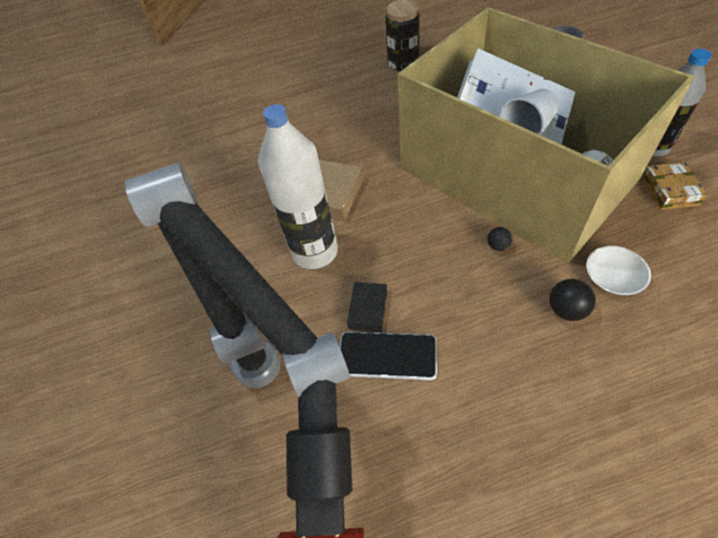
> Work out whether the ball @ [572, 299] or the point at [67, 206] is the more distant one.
point at [67, 206]
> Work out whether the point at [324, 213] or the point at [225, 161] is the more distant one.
point at [225, 161]
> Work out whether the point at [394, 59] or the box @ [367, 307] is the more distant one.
point at [394, 59]
